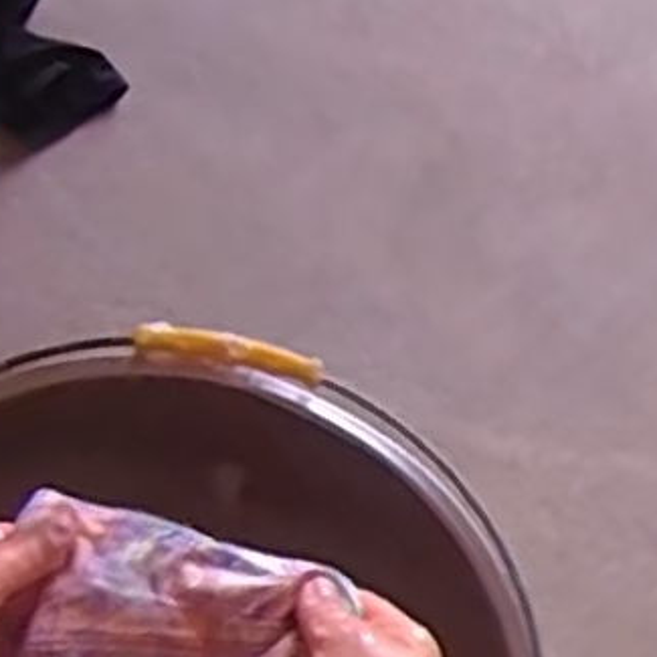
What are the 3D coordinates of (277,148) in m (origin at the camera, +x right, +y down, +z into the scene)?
(-0.042, -0.146, 1.110)

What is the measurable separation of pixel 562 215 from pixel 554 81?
0.15 meters

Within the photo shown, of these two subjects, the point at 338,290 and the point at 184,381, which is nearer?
the point at 184,381

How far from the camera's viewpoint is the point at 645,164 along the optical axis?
1162 mm

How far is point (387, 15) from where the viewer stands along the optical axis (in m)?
1.23

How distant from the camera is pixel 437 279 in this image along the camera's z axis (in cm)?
107.3

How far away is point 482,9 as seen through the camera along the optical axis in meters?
1.26

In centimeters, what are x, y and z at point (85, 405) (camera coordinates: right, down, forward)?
(-11.8, 3.7, 66.0)

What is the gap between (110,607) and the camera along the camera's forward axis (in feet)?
1.69

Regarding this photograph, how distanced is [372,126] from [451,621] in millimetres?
520

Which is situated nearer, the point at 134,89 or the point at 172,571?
the point at 172,571

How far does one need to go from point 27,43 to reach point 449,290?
0.39 metres

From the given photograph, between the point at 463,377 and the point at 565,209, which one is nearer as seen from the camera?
the point at 463,377

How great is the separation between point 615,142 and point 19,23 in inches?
19.96

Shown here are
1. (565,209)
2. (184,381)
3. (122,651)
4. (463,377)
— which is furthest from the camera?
(565,209)

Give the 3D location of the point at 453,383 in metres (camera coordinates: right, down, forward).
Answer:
(0.092, 0.040, 1.018)

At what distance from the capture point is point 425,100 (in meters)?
1.18

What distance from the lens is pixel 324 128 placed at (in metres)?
1.14

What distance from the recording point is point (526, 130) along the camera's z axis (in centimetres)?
117.9

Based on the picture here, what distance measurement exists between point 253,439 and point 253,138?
1.546ft

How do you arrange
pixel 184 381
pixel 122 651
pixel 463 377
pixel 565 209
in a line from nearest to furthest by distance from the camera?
1. pixel 122 651
2. pixel 184 381
3. pixel 463 377
4. pixel 565 209

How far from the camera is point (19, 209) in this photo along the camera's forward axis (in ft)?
3.37

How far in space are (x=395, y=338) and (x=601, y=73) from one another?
0.35m
